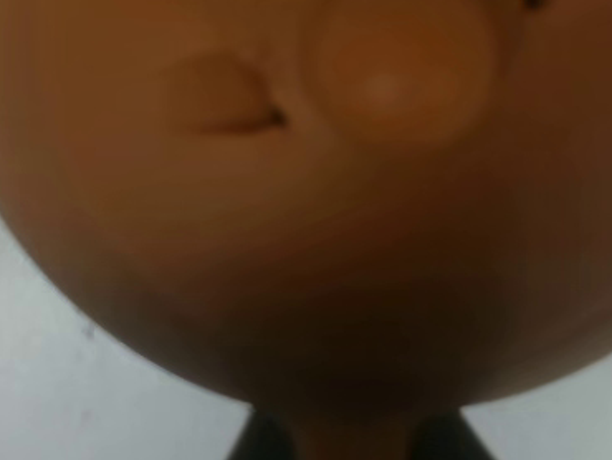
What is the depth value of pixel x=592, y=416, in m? ~0.164 metres.
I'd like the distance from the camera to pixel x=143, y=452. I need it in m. ~0.173 metres.
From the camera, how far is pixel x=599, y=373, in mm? ~162 millimetres.
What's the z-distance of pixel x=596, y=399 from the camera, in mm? ~163 millimetres.
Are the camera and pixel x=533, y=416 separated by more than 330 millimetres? No.
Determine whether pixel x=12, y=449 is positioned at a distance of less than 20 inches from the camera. Yes.
